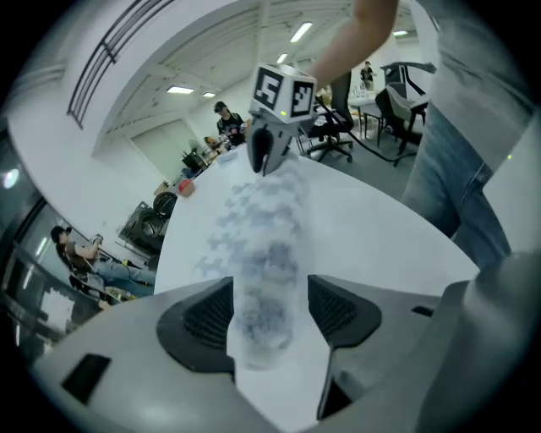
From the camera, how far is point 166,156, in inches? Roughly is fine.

128

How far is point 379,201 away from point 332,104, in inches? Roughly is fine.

66

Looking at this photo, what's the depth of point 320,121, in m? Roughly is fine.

1.12

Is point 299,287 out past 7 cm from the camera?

yep

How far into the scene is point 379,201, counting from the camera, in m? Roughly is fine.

0.17

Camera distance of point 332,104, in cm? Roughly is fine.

113

